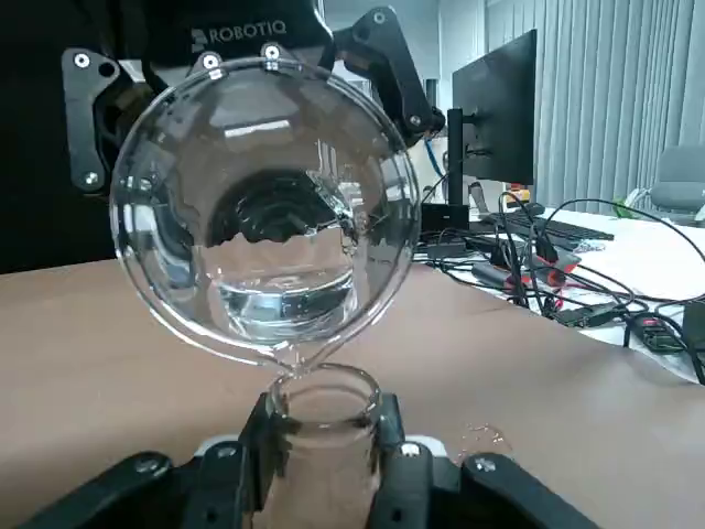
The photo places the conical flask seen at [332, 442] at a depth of 0.126 meters.
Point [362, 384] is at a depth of 0.149 meters.
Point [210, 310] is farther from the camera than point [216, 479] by 0.065 meters.
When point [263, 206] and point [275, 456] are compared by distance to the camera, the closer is point [275, 456].
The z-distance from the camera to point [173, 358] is 0.531 meters.
